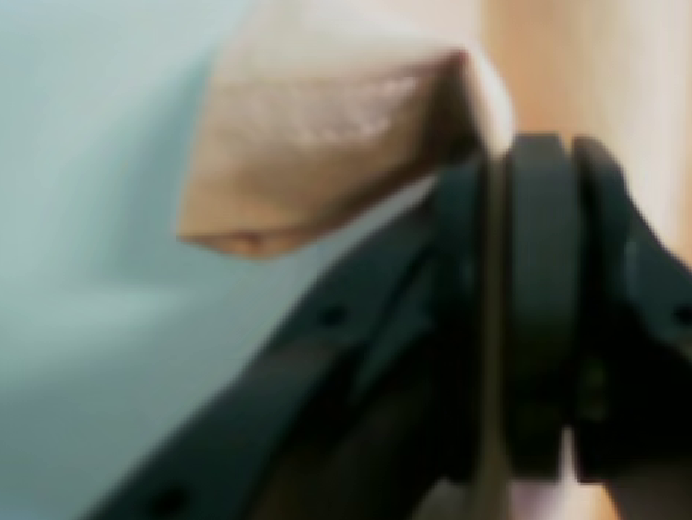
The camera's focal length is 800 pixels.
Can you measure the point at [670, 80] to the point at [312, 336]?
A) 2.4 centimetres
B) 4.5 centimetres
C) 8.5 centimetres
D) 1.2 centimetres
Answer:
C
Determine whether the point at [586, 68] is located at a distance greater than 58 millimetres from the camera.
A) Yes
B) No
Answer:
A
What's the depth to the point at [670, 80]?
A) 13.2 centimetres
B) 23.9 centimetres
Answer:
A
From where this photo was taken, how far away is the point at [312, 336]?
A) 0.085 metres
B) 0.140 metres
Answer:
A
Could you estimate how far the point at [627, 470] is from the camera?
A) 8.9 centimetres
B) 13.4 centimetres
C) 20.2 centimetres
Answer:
A
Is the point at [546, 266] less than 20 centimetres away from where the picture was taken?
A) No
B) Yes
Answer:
B
